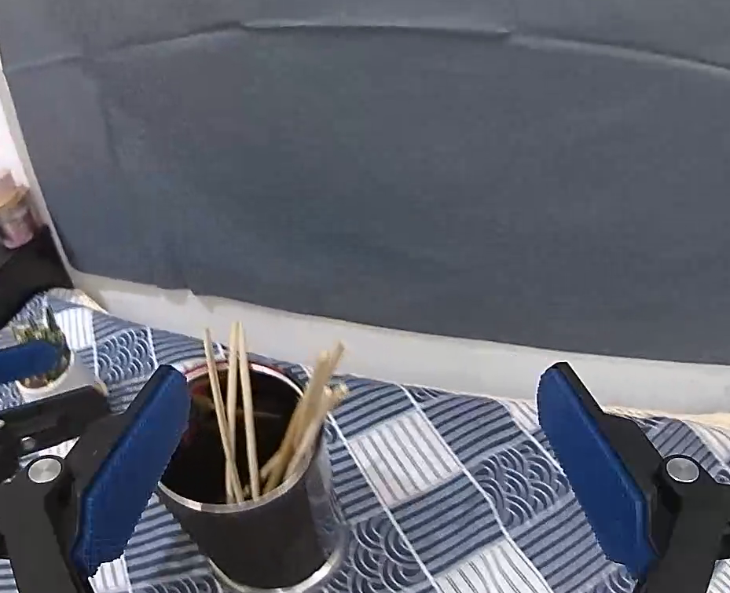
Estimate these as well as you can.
Query: Given 0.2 m, is the surface at (166, 177) nearer the camera than that?
Result: No.
Query: How far does the cup located at (269, 503) lie from the point of view of this shot?
Result: It's 0.216 m away.
Query: Report the depth value at the surface at (231, 66).
Result: Its depth is about 0.364 m.
Query: the depth at the surface at (421, 407)?
Result: Around 0.443 m.
